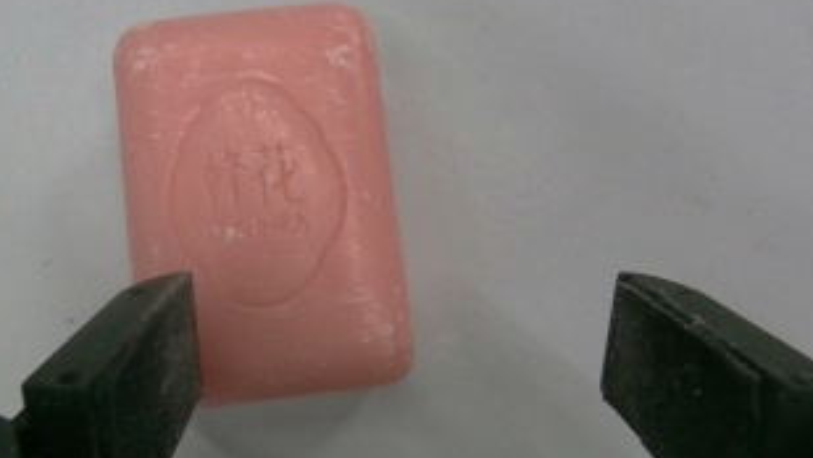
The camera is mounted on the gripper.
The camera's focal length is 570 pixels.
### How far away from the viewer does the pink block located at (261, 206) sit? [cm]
10.2 centimetres.

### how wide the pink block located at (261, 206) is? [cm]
4.8 centimetres.

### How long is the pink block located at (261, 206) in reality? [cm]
7.0 centimetres.

